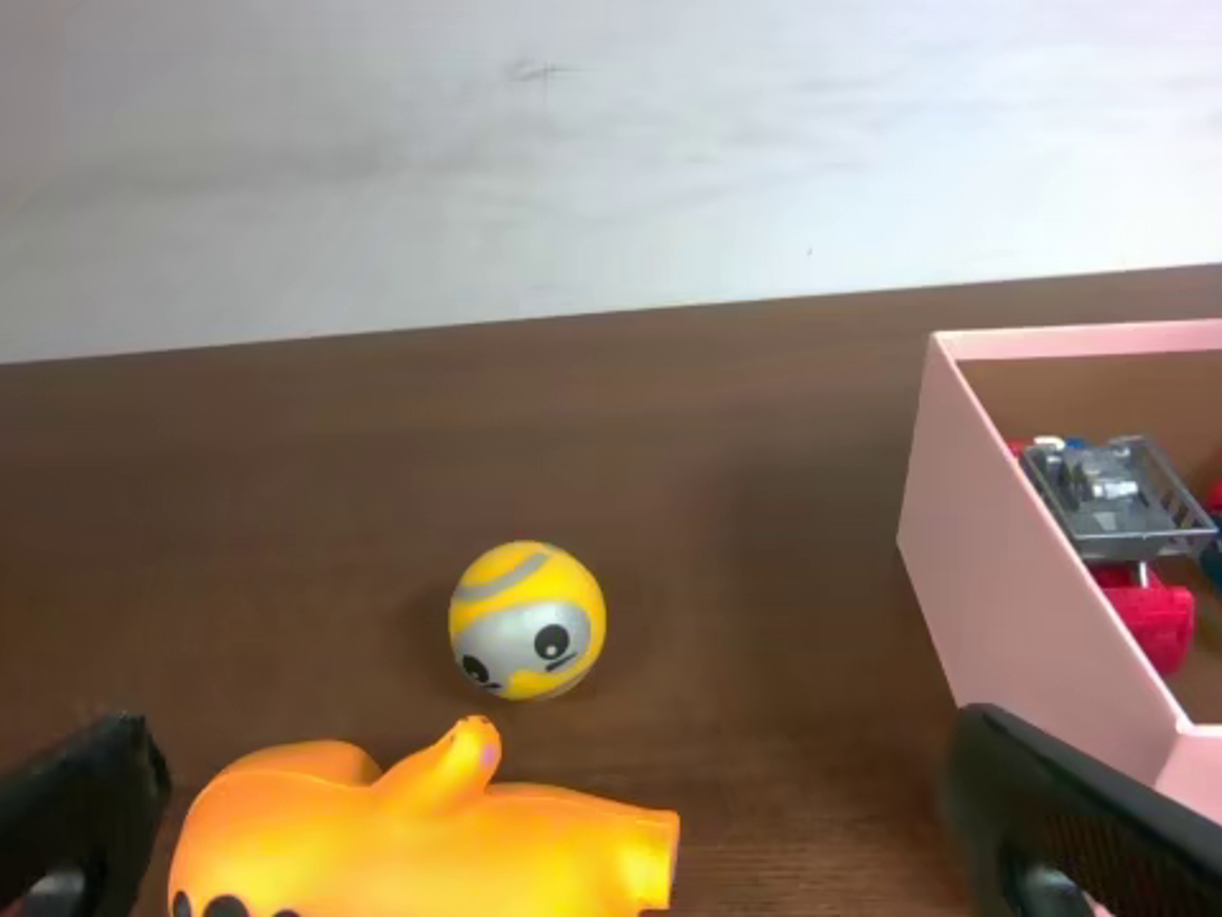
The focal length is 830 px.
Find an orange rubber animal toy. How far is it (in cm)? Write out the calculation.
Position in the image: (319, 839)
Endpoints: (189, 816), (675, 816)
Apparent size = 675 - 189 = 486 px
True size ≈ 12.9 cm
Depth = focal length · true size / apparent size = 830 · 12.9 / 486 = 22.0 cm
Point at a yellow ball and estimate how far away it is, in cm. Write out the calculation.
Position in the image: (530, 607)
Endpoints: (526, 543), (526, 699)
Apparent size = 699 - 543 = 156 px
True size ≈ 5.7 cm
Depth = focal length · true size / apparent size = 830 · 5.7 / 156 = 30.3 cm
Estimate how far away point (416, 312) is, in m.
0.617
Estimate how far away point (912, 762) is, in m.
0.275
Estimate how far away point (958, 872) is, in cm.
24.3
